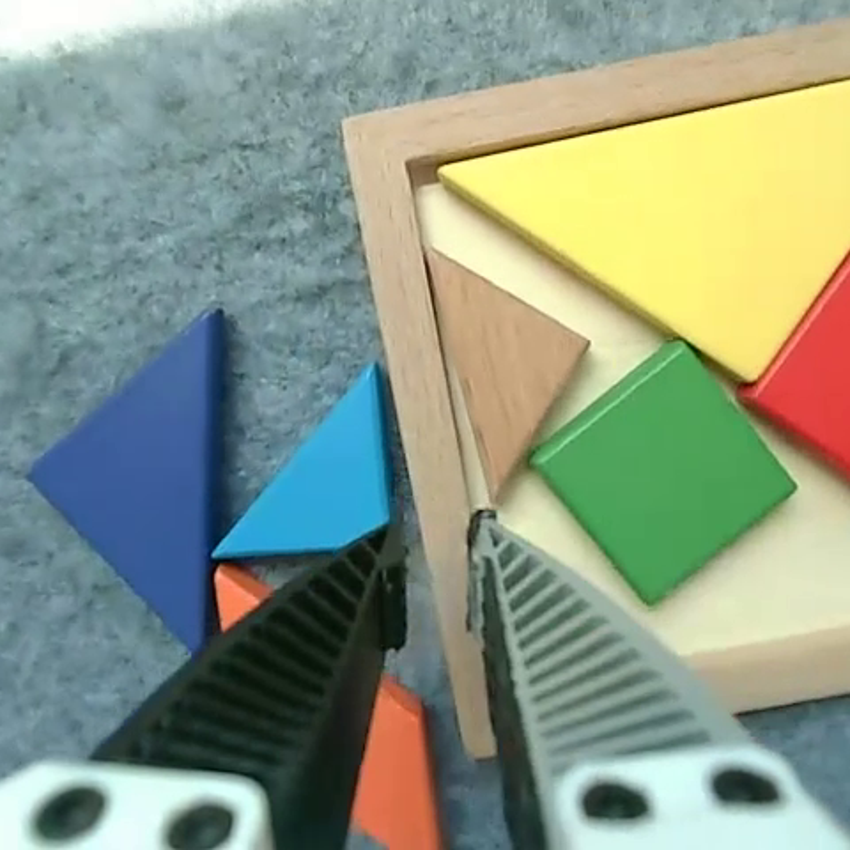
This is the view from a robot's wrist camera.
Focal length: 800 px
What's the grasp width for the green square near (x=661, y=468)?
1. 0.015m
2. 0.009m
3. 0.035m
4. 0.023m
3
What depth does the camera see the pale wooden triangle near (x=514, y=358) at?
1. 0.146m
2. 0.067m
1
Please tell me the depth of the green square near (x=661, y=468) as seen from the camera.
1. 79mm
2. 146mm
2
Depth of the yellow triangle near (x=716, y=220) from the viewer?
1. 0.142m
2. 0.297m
1
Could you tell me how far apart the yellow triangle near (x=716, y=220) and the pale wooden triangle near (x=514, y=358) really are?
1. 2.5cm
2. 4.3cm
2
